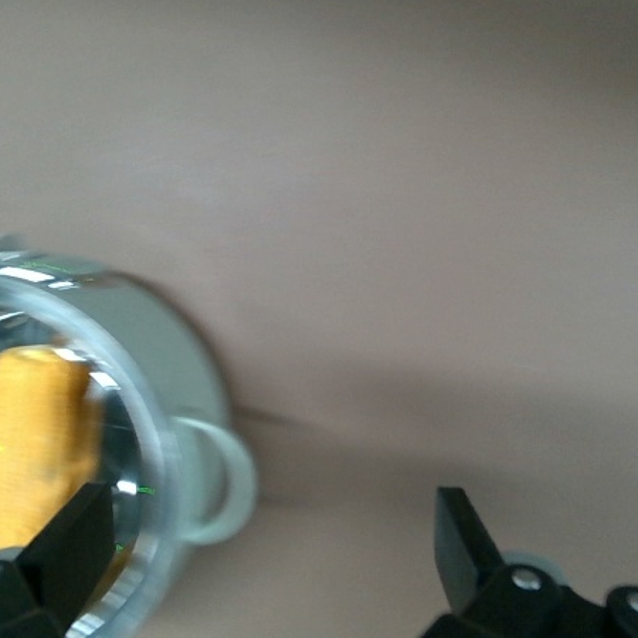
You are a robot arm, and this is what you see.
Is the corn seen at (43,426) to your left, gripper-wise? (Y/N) Y
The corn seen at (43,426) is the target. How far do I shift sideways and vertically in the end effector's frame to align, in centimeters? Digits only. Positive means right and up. -16.5, -4.5
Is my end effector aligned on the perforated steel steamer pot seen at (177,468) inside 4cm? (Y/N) N
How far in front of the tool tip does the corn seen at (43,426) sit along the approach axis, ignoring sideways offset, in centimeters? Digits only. 19.0
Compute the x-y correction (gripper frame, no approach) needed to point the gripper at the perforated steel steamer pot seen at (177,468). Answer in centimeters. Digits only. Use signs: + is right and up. -6.2, -4.5
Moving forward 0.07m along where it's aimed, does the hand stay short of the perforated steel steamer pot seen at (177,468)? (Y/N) Y
